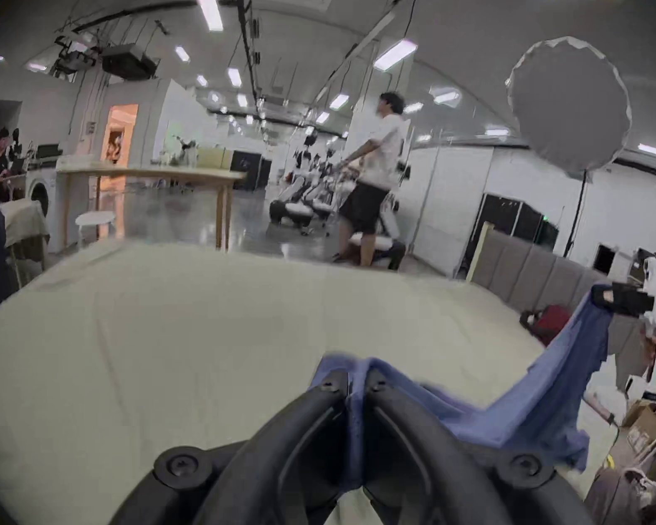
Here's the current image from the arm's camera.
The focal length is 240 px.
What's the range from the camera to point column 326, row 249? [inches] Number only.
119.7
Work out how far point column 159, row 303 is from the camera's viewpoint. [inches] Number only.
20.1
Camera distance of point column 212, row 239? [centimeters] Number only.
263.2
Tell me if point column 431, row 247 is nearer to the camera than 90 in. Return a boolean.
False
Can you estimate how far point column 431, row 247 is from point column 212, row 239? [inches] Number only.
114.6
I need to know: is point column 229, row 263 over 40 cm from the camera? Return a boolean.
True
